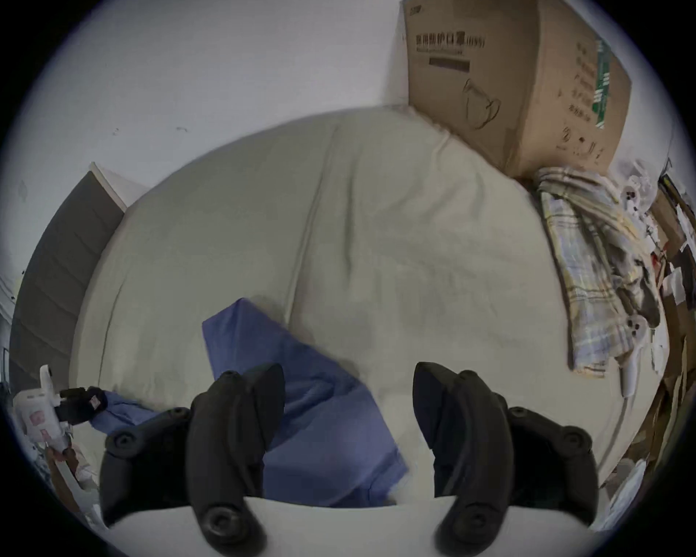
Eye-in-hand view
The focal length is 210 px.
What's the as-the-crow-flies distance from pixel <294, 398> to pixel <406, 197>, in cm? 29.2 cm.
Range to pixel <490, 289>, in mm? 198 mm.
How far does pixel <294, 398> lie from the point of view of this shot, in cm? 15.8 cm.
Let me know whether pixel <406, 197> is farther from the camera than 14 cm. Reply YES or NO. YES.
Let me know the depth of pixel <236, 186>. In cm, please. 38.4 cm.
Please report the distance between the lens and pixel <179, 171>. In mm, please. 605 mm.
